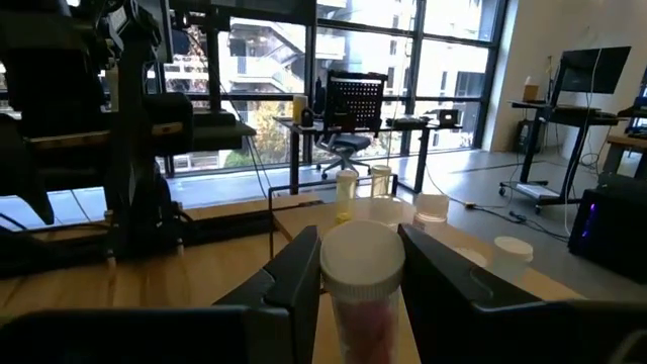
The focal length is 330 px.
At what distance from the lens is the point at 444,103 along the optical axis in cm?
463.7

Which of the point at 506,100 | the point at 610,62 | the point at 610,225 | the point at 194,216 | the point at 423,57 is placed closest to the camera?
the point at 194,216

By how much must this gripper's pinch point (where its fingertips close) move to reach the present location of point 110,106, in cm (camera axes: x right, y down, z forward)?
(-19.9, -8.3, 16.9)

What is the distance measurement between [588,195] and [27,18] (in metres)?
2.839

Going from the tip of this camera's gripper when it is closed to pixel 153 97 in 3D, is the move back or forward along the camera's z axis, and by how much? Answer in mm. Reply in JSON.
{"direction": "forward", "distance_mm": 187}

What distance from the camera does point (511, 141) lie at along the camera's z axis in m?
4.858

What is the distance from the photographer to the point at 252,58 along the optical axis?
11.627 ft

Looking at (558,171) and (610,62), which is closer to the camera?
(610,62)

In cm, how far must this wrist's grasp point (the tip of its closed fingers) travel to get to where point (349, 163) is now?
372.6

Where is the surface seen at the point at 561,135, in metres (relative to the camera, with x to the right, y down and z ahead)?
(3.157, -0.626, 4.427)

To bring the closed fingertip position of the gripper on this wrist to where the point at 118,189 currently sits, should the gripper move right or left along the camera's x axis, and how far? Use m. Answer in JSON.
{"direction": "left", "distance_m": 0.189}

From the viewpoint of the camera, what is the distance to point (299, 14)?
3480 millimetres

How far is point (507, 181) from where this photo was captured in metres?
3.575

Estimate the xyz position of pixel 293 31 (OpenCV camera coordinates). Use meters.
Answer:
(-0.400, -1.655, 3.600)

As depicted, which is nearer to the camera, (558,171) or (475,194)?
(475,194)

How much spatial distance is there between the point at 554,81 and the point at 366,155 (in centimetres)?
205.5

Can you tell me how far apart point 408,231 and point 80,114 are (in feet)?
0.918

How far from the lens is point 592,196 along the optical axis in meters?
2.218

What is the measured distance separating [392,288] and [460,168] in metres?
4.468

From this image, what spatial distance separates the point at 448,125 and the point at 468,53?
86.23 inches

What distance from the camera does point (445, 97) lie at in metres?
4.620

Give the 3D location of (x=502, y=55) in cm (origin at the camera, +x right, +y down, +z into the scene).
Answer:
(238.2, -174.7, 447.9)

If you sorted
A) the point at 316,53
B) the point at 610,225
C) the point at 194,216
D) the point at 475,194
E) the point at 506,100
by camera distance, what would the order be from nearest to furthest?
the point at 194,216
the point at 610,225
the point at 475,194
the point at 316,53
the point at 506,100

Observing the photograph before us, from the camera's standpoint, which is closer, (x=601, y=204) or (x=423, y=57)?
(x=601, y=204)

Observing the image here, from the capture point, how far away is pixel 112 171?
273 millimetres

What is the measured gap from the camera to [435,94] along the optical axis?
454.5 centimetres

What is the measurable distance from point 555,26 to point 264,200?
527.4 centimetres
